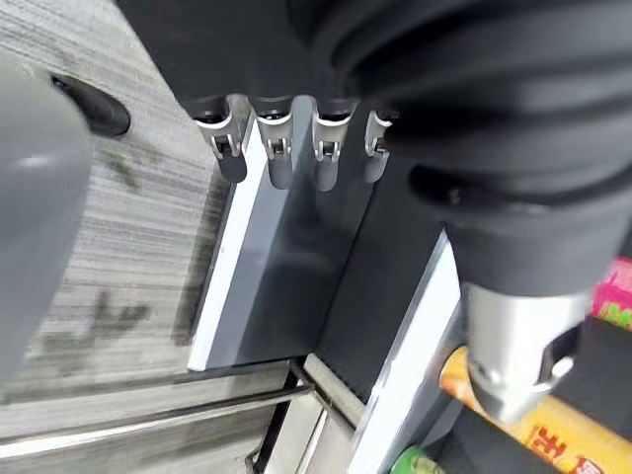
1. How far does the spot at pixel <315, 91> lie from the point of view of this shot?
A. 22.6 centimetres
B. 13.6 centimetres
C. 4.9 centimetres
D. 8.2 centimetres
D
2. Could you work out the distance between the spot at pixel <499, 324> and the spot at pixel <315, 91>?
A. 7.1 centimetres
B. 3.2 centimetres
A
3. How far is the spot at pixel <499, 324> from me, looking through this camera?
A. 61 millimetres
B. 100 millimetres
A
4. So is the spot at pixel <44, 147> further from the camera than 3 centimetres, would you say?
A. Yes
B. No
A
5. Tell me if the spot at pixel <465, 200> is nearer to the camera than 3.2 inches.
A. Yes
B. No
A
